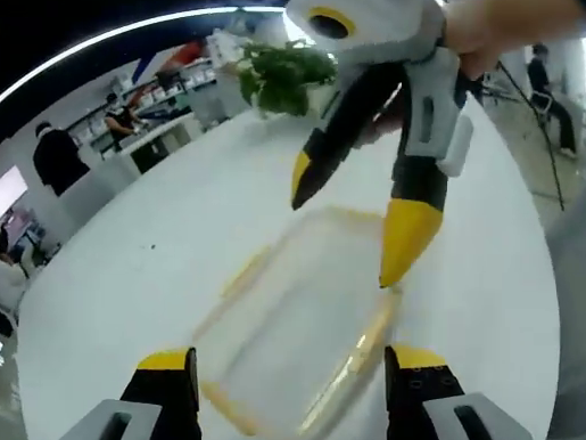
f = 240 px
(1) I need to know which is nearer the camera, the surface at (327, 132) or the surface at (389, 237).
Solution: surface at (389, 237)
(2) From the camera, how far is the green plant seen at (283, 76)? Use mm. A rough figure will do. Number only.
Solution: 562
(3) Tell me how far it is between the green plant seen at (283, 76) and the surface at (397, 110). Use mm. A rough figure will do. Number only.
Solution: 518
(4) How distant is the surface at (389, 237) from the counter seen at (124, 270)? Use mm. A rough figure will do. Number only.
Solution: 424
